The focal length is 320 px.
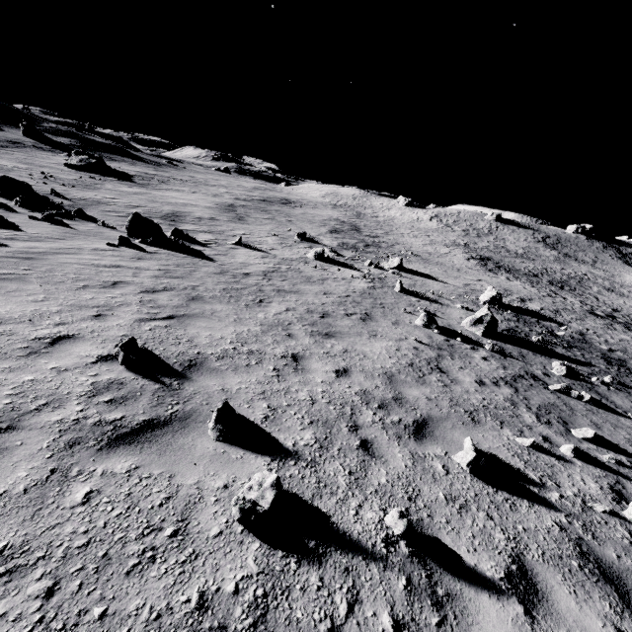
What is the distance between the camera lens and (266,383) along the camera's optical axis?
5.42 metres

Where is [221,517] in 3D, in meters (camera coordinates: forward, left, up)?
(2.83, 0.85, -1.81)

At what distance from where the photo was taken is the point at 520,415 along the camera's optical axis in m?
6.95

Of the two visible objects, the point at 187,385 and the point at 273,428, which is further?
the point at 187,385

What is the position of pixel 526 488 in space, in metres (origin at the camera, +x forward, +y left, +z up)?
(4.41, -2.94, -2.40)

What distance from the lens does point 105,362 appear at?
189 inches

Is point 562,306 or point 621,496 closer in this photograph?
point 621,496

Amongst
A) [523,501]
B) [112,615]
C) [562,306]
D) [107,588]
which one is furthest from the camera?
[562,306]

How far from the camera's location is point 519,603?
276 centimetres

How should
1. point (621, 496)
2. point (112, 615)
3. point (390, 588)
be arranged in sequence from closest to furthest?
point (112, 615)
point (390, 588)
point (621, 496)

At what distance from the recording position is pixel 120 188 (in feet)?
118

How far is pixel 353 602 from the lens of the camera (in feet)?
7.97

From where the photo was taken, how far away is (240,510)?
9.16ft

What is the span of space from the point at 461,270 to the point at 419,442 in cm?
3173

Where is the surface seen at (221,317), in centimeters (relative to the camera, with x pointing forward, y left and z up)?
(814, 243, -4)

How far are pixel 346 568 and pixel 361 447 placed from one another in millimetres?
1751

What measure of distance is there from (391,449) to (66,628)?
3.65 m

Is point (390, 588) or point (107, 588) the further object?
point (390, 588)

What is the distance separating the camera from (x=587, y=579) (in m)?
3.19

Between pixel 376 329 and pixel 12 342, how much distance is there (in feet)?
29.0

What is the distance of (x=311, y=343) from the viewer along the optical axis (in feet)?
26.0

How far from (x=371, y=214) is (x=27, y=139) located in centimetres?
6978

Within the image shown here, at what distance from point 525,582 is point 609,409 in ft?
29.5
